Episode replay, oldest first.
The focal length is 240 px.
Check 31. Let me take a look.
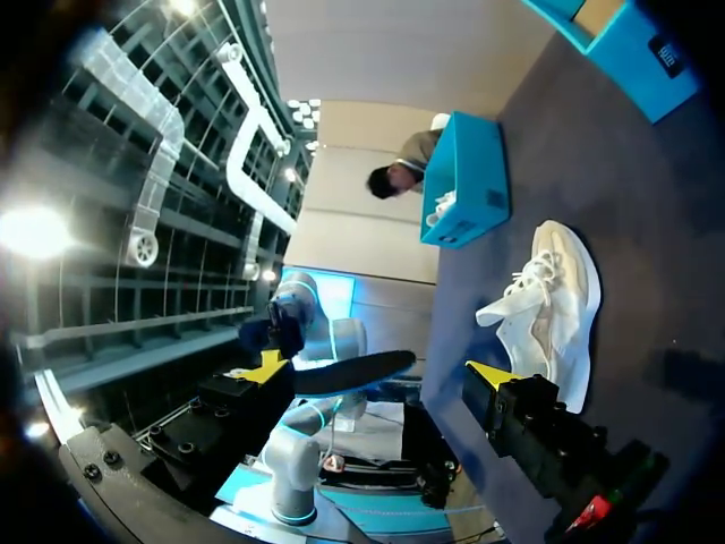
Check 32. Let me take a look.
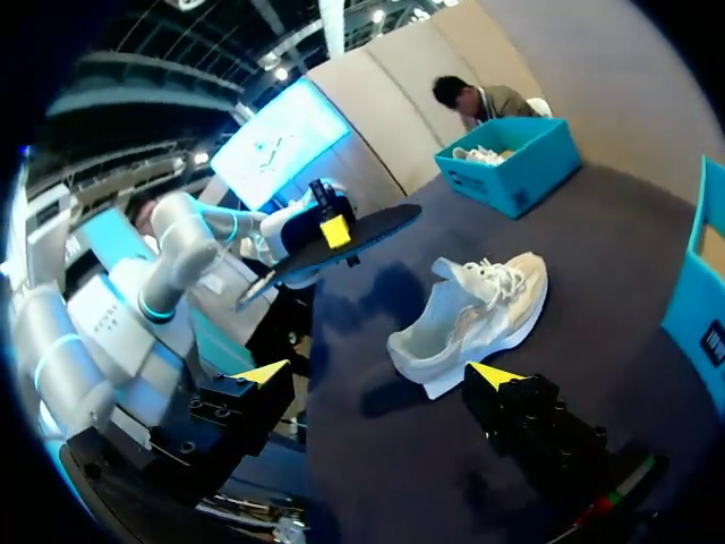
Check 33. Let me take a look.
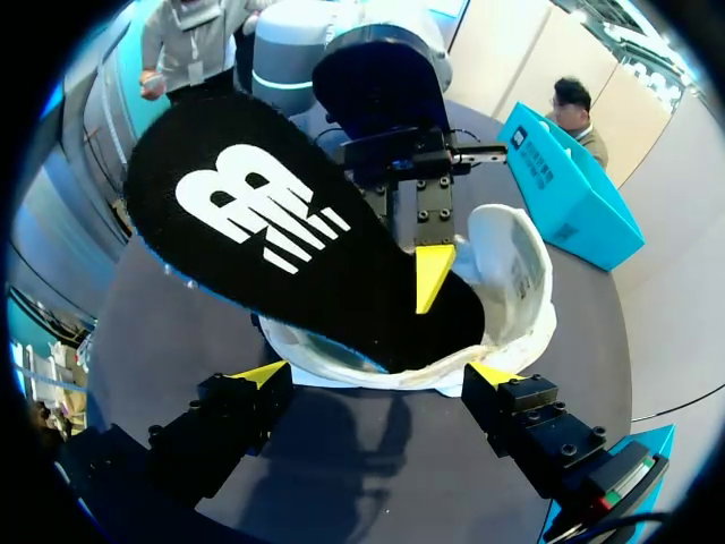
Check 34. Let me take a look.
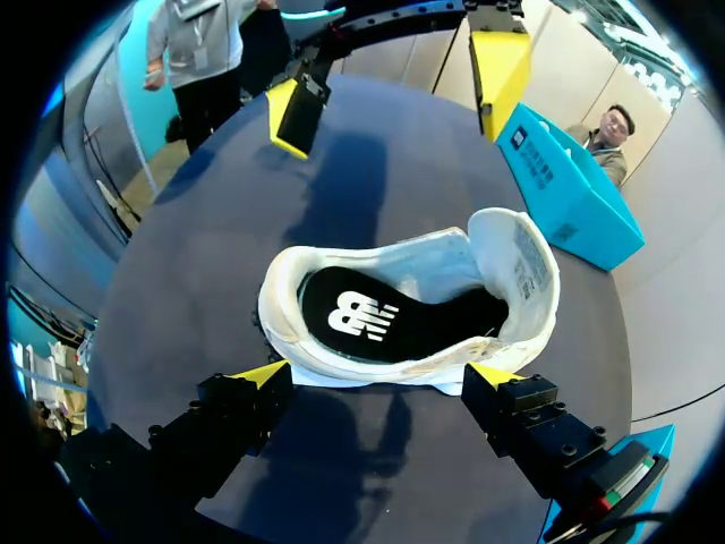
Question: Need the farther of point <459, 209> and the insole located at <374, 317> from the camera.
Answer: Point <459, 209> sits farther back.

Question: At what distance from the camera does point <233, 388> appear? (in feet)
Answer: Estimated at 0.2 feet.

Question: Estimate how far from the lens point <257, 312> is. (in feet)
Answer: Somewhere near 0.7 feet.

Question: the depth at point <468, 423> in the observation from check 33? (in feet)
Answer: That's 0.6 feet.

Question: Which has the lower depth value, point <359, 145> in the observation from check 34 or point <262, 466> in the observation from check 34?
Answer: Point <262, 466> in the observation from check 34.

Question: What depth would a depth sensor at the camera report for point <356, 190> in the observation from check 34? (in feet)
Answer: Looks like 1.0 feet.

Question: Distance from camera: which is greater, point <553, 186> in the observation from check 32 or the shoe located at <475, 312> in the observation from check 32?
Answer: Point <553, 186> in the observation from check 32 is further away.

